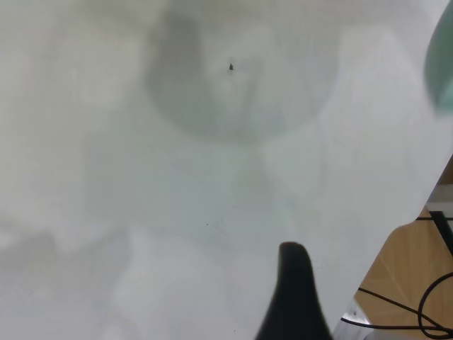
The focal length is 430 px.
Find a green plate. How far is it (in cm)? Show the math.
Position in the image: (442, 64)
Edges: (438, 21), (438, 110)
Apparent size = 110 - 21 = 89 px
Physical size: about 11.2 cm
Depth = focal length * physical size / apparent size = 430 * 11.2 / 89 = 54.1 cm
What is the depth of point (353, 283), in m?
0.417
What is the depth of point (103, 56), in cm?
27.1
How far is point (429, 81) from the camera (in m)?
0.522
